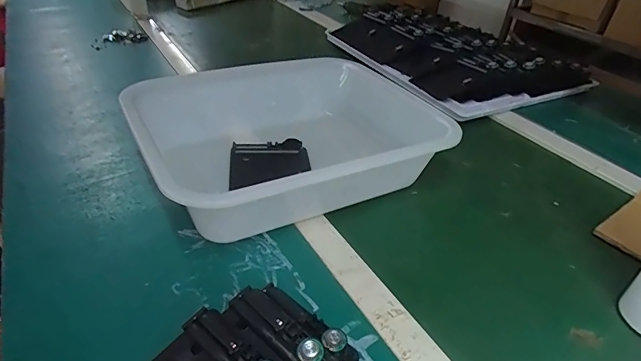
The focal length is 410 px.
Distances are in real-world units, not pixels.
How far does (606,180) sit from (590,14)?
5.355 feet

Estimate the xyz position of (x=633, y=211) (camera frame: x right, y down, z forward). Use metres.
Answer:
(0.396, 0.039, 0.533)

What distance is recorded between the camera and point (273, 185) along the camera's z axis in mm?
393

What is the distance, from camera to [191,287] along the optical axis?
410 millimetres

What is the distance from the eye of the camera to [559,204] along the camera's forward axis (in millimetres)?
561

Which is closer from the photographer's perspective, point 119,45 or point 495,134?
point 495,134

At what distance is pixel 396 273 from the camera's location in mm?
442

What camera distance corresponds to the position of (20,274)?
45.2 cm

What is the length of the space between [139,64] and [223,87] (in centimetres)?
54.0

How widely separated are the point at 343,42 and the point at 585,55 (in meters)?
1.619

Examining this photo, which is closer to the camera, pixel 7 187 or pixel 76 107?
pixel 7 187

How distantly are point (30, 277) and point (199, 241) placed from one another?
193 millimetres

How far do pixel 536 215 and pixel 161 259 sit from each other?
0.465 m

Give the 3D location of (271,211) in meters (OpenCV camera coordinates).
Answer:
(-0.051, 0.032, 0.425)

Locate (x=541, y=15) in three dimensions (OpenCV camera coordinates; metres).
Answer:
(1.028, -0.767, 1.955)

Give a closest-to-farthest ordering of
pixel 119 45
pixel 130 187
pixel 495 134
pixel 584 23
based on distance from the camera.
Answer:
pixel 130 187
pixel 495 134
pixel 119 45
pixel 584 23

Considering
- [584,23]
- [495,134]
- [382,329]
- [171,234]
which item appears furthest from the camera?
[584,23]

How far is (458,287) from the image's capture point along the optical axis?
0.444 meters

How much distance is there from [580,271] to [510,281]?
0.081 m

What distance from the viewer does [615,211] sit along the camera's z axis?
54.4 cm

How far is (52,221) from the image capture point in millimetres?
491

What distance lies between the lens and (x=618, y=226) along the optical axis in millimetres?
508
